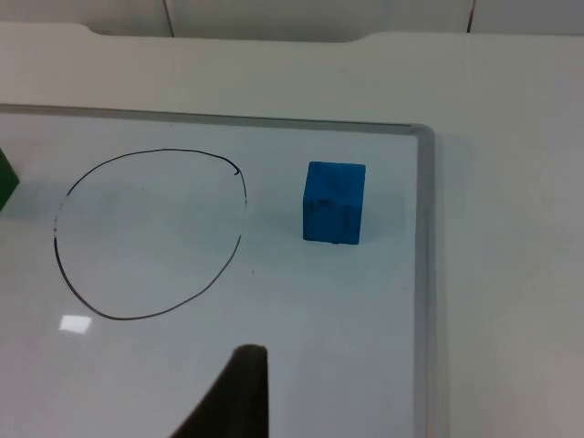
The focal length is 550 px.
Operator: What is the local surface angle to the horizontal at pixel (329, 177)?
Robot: 2°
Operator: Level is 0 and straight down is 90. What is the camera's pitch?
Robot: 47°
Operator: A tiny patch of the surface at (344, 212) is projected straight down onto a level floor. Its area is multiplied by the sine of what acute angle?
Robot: 1°
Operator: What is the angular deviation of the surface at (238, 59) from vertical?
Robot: 90°
